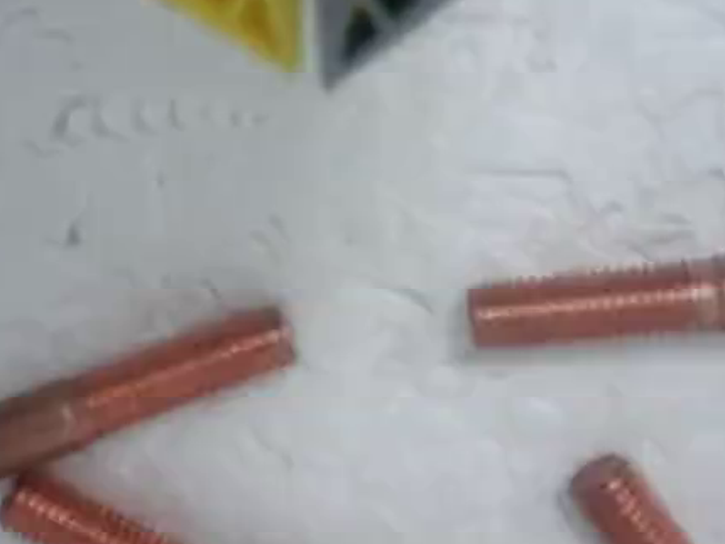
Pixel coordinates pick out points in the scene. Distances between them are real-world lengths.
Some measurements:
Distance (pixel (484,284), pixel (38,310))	0.087 metres.
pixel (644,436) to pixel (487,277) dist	0.040 metres.
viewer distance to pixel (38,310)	0.148 metres.
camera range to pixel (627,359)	0.147 metres.
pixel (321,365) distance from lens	0.149 metres.
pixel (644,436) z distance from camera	0.148 metres.
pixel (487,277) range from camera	0.147 metres.
